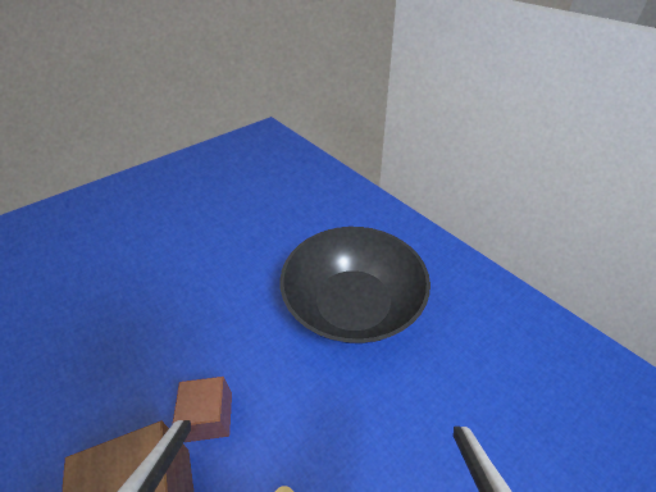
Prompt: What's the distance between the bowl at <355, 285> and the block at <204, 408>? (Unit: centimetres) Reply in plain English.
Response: 15.0 cm or so.

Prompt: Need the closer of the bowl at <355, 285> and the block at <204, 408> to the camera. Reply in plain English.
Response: Going with the block.

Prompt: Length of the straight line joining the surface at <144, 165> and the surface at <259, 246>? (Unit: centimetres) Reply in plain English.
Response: My estimate is 21.9 cm.

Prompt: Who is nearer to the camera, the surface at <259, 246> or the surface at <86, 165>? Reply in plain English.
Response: Pretty sure it's the surface at <259, 246>.

